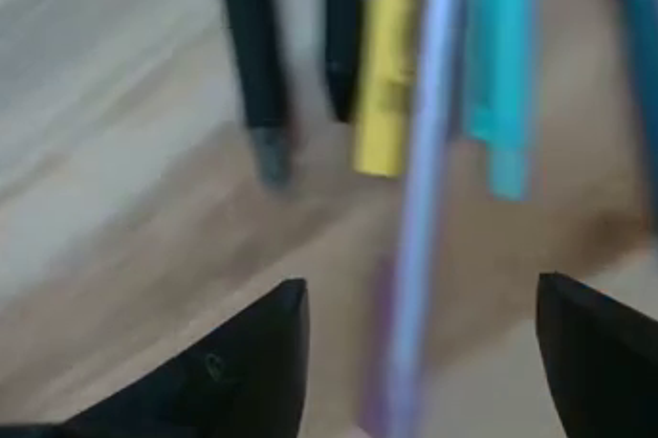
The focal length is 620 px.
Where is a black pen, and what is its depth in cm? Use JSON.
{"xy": [249, 27], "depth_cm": 13.8}
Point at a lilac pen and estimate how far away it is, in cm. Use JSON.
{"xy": [412, 173], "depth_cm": 14.2}
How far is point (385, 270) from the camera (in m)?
0.146
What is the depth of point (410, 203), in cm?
14.2
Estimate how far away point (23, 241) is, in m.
0.154
